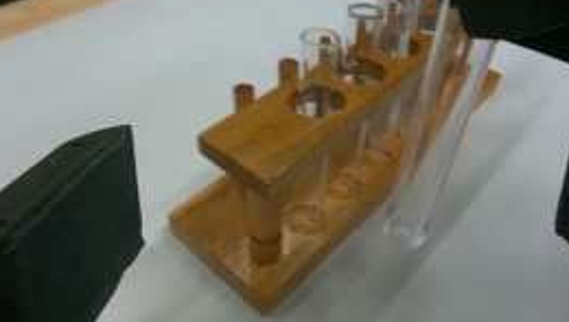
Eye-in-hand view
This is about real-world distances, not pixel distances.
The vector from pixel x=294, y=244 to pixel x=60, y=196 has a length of 6in.
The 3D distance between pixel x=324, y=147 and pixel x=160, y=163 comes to 5in.
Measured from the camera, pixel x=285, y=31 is 16in away.
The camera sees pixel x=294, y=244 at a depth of 9in.
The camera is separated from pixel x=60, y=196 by 3in.
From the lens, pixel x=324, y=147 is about 7in away.
